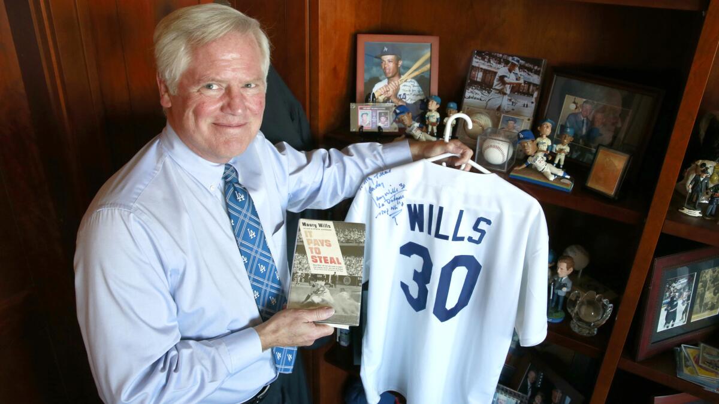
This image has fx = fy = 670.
camera range to the book cover near (329, 269): 1.45 m.
Euclidean distance the patterned tie near (256, 258) to the book cover near (329, 269): 0.16 m.
depth of the patterned tie near (256, 258): 1.44 m.
